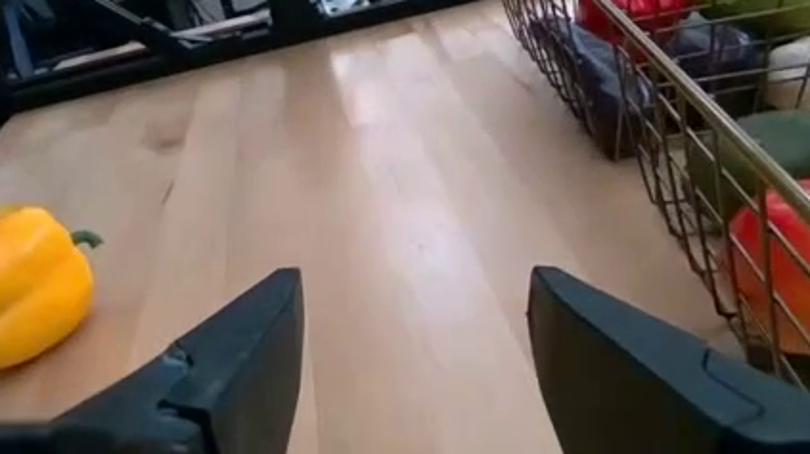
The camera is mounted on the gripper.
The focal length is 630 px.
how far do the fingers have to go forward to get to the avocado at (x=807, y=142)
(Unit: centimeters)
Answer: 18 centimeters.
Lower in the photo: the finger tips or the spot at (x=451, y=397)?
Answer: The spot at (x=451, y=397).
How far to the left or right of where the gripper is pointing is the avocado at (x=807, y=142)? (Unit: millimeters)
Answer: Right: 196 millimeters.
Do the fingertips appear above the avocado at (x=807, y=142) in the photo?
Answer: No.
